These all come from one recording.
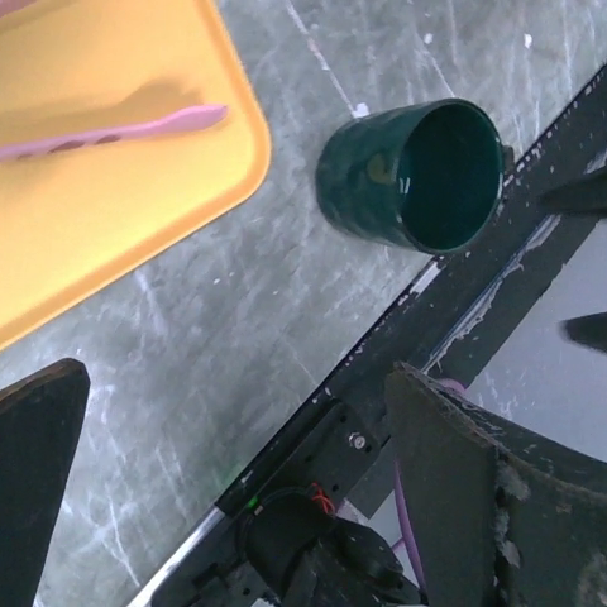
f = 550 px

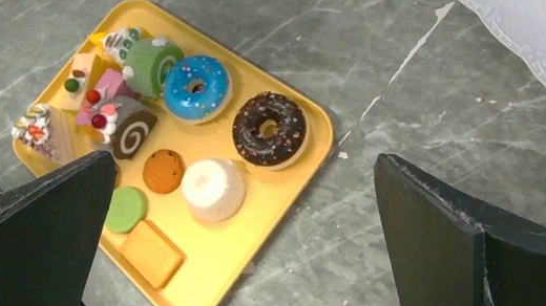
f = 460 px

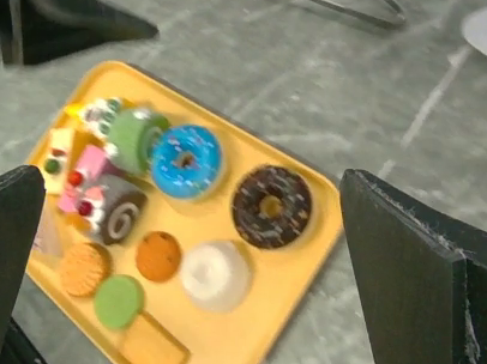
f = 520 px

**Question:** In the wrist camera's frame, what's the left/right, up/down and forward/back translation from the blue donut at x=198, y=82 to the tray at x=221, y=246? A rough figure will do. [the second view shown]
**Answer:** Right by 1 in, down by 6 in, back by 2 in.

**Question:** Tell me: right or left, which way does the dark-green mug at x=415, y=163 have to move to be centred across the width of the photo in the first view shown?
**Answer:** Left.

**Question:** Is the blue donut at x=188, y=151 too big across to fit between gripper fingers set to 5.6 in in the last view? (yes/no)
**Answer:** No.

